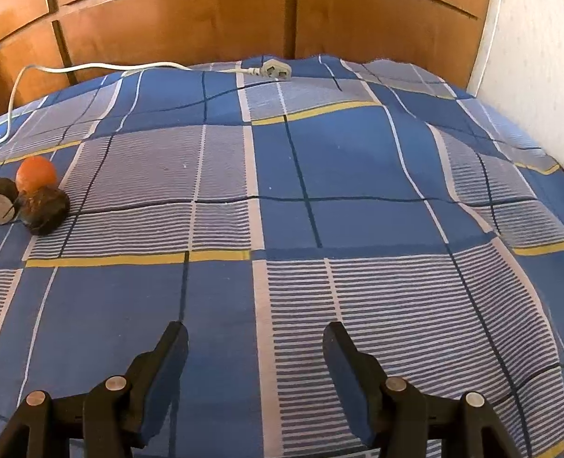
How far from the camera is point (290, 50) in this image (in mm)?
417

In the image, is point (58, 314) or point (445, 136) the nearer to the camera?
point (58, 314)

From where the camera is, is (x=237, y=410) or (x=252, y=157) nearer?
(x=237, y=410)

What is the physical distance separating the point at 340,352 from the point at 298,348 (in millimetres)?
39

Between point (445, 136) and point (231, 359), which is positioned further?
point (445, 136)

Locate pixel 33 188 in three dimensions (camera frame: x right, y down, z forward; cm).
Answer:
(-19.7, -3.7, 16.6)

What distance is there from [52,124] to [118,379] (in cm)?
37.6

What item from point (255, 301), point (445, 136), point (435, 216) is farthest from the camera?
point (445, 136)

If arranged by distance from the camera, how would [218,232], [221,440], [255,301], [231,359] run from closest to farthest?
[221,440] → [231,359] → [255,301] → [218,232]

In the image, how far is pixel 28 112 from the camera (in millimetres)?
311

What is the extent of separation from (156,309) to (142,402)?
3.11 inches

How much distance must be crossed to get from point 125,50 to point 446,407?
54.9 centimetres

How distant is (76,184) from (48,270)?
0.09m

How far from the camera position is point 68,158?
0.738 feet

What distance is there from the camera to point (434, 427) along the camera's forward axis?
0.194 feet

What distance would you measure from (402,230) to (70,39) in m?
0.56

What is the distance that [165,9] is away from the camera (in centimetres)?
32.4

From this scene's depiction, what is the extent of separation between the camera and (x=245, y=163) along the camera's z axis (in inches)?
8.69

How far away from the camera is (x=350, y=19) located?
0.38 meters

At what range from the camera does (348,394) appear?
0.08 meters

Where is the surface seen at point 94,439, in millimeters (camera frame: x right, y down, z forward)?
(-43, 49, 43)

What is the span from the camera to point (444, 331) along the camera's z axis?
0.447ft

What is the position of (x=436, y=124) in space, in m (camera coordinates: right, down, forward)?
(0.195, -0.133, 0.308)
